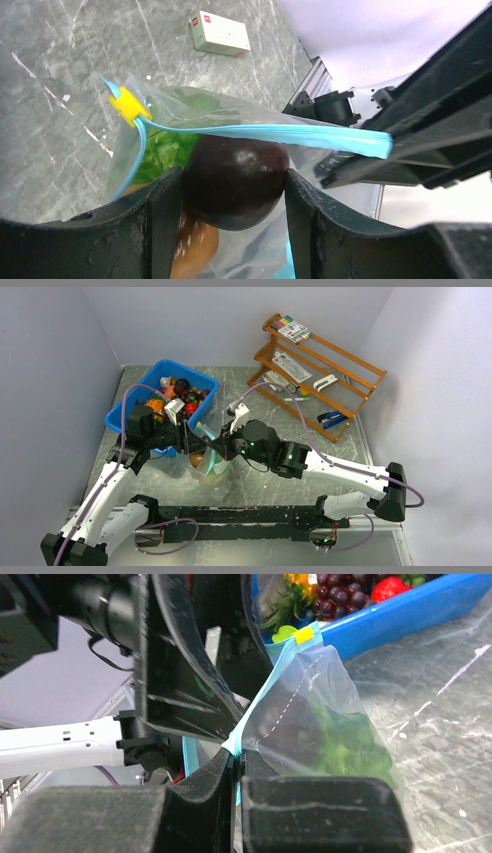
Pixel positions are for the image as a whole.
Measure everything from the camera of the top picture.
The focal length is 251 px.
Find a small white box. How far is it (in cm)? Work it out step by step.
Position in the image: (221, 34)
Edge pixels: (216, 53), (223, 17)
Span in the image = sqrt((223 - 216)**2 + (53 - 17)**2) = 37 px
Real span ~ 6.5 cm
Depth = focal length * real span / span in the image = 251 * 6.5 / 37 = 44.1 cm
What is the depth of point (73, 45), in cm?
30.7
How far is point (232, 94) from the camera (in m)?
0.487
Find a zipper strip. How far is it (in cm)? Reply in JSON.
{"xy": [260, 133], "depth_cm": 11.3}
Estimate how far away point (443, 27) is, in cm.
58.9
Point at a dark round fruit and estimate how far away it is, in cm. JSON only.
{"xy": [235, 180], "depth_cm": 12.4}
